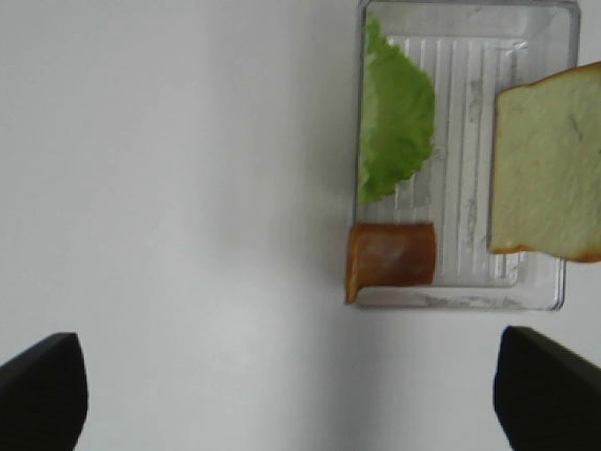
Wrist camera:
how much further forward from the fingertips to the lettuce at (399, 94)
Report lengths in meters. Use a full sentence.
Measured along the approach axis, the fingertips are short of the lettuce at (399, 94) by 0.264 m.
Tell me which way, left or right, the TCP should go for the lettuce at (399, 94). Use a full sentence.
To line up with the lettuce at (399, 94), the gripper must shift right.
